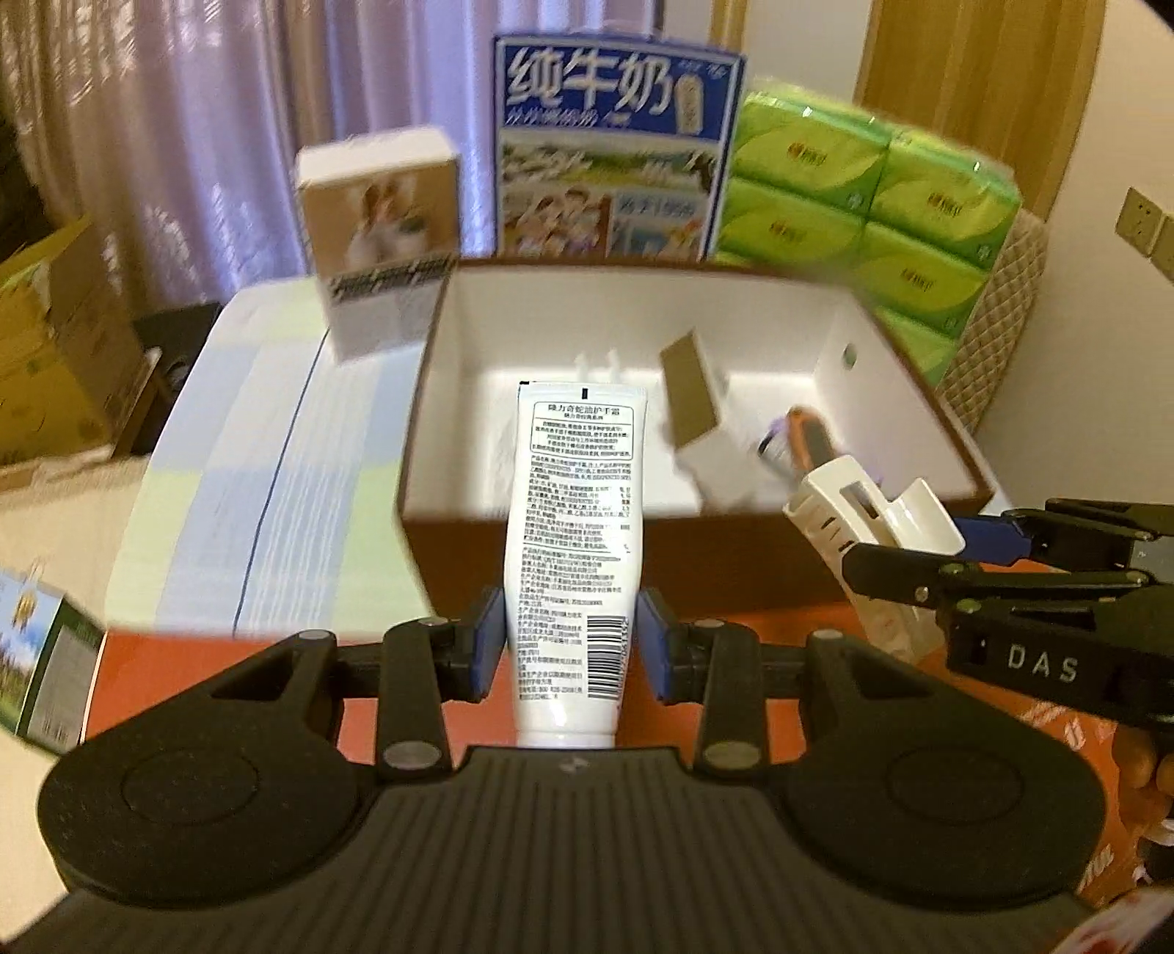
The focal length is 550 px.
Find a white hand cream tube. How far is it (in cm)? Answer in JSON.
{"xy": [577, 536], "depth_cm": 16.3}
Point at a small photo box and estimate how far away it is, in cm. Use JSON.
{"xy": [382, 235], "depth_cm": 41.0}
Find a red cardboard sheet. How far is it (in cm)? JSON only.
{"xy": [162, 668], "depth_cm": 27.8}
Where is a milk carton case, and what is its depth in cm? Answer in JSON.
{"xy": [617, 155], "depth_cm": 45.8}
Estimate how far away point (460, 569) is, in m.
0.272
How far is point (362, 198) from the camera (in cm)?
37.7
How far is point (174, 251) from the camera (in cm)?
120.1
